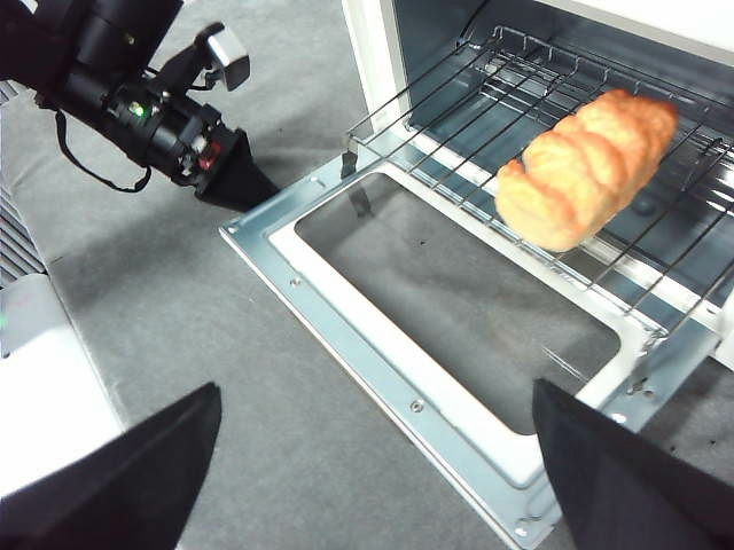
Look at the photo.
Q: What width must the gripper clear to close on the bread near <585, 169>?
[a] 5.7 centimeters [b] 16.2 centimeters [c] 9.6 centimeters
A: [a]
